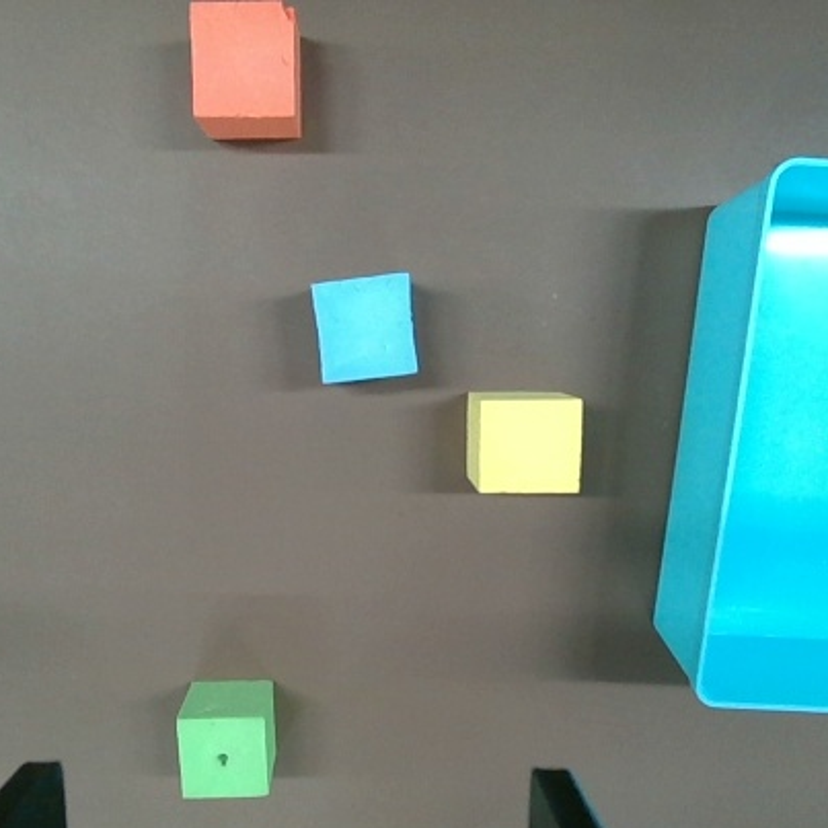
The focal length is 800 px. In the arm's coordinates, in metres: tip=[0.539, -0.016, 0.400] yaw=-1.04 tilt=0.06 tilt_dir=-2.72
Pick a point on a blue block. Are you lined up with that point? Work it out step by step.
Blue block: at (362, 313)
Where the gripper would land: (339, 478)
Offset right in the picture ~ 0.016 m
Offset up in the picture ~ 0.111 m
Picture right, in the arm's axes = (cos(yaw), sin(yaw)) = (cos(-1.04), sin(-1.04)) = (0.506, -0.862)
Picture up, in the arm's axes = (-sin(yaw), cos(yaw)) = (0.862, 0.506)
Move = offset right * picture right + offset up * picture up = 0.016 * (0.506, -0.862) + 0.111 * (0.862, 0.506) = (0.104, 0.042) m
Goal = tip + move = (0.539, -0.016) + (0.104, 0.042) = (0.643, 0.026) m
Length of the move = sqrt(0.104**2 + 0.042**2) = 0.112 m
Lined up (within 0.02 m)? 0.112 >= 0.02, so no
